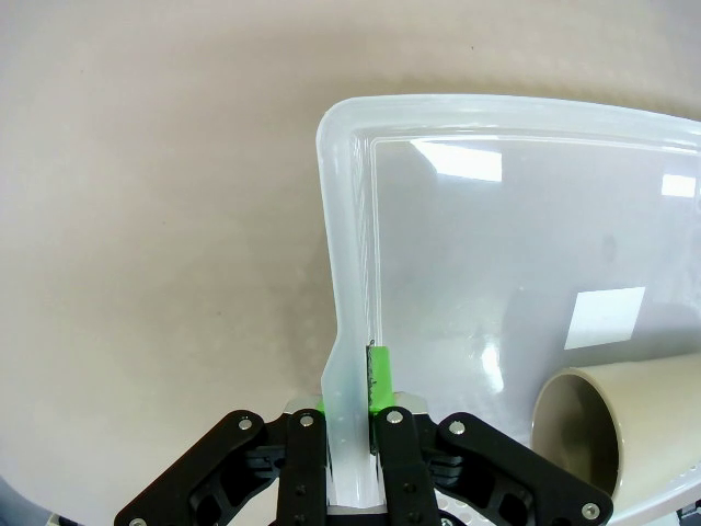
Input: What's the spatial distance between the spot at [633, 418] and the spot at [648, 282]?
A: 60 mm
B: 43 mm
C: 84 mm
Output: C
Input: I'd like to know how much farther the spot at [168, 227] is than the spot at [633, 418] from where the camera is.
A: 49 mm
B: 23 mm
Output: A
Input: Checking: how far is the spot at [168, 227] from the spot at [490, 60]?
A: 302 mm
B: 164 mm
C: 89 mm
Output: B
Input: Checking: how far is the spot at [440, 321] from my camera right now?
A: 188 mm
B: 112 mm
Output: A
Input: camera to the spot at [288, 296] distance pls
A: 188 mm
B: 418 mm
C: 127 mm
D: 281 mm
Output: A
Input: The spot at [648, 282] — depth?
A: 173 mm
B: 85 mm
Output: A
Input: quick q: the spot at [490, 60] under 78 mm from the cam?
A: No
B: Yes
Output: A
